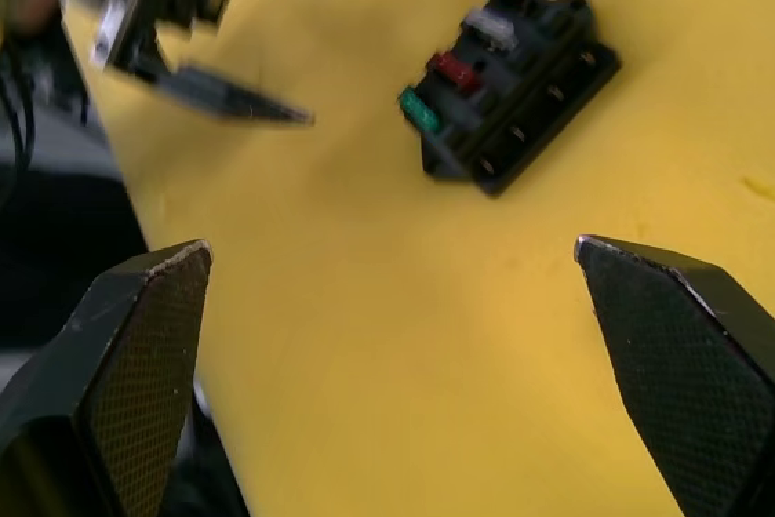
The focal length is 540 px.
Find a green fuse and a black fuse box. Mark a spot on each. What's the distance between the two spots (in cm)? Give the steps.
Green fuse: pixel (413, 105), depth ≈ 19.3 cm
Black fuse box: pixel (527, 62), depth ≈ 17.7 cm
Difference in the image plane ≈ 3.8 cm
Depth difference = 19.3 − 17.7 = 1.6 cm
Distance = √(difference in the image plane² + depth difference²) = √(3.8² + 1.6²) = 4.1 cm
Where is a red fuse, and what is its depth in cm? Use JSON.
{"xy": [453, 69], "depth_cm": 18.6}
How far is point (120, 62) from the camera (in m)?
0.207
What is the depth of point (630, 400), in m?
0.087
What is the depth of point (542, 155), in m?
0.195
